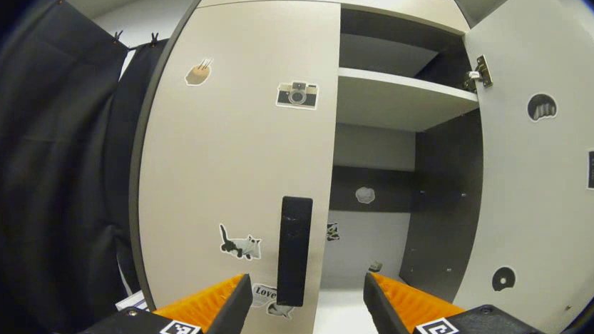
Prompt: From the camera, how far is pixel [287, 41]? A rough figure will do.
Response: 27 cm or so.

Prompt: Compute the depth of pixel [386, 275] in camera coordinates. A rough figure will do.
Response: The depth is 55 cm.

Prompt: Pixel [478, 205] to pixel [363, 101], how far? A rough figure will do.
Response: Looks like 29 cm.

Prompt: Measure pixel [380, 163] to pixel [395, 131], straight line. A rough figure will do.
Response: approx 11 cm

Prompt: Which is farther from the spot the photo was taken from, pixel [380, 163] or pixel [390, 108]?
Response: Pixel [380, 163], it's more distant.

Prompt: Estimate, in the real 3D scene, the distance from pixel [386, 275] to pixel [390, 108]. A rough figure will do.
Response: 51 cm

